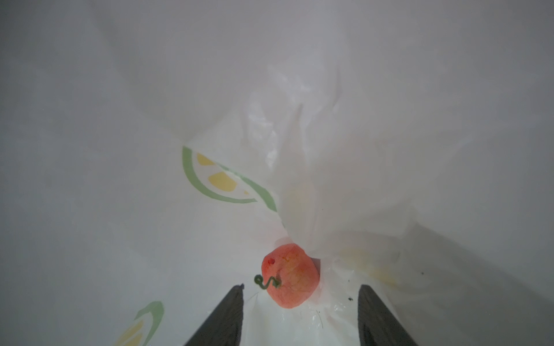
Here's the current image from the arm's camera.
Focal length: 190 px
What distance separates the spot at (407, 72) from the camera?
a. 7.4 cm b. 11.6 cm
b.
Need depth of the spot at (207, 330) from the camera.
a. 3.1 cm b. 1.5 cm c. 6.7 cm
c.
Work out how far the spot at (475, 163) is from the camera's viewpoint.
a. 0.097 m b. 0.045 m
a.
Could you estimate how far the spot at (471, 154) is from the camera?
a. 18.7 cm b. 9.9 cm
b.
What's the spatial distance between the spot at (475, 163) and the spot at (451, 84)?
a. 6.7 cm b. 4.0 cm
b.
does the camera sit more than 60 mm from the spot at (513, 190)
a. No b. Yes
b.
